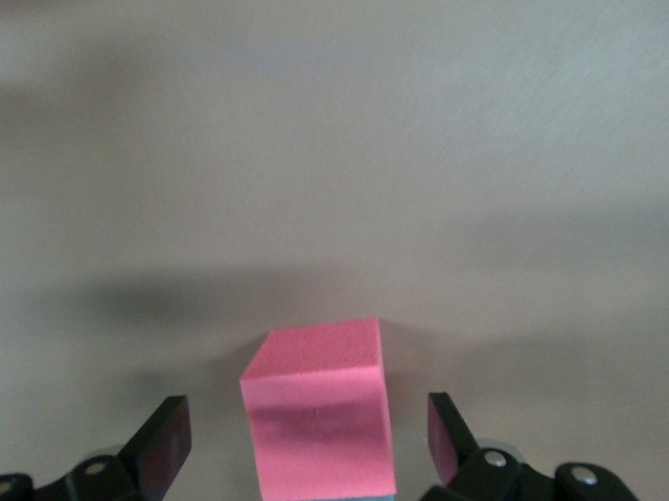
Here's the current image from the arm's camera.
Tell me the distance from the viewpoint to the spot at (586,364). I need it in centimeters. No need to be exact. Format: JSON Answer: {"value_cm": 21}
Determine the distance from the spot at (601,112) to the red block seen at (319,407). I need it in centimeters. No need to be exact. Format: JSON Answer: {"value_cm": 18}
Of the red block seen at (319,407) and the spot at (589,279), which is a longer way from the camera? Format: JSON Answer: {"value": "spot at (589,279)"}
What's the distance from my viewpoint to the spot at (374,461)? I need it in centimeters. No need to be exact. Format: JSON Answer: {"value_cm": 16}
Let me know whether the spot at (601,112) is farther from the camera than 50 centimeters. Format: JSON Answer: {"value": false}
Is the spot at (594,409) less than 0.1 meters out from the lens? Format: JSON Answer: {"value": false}
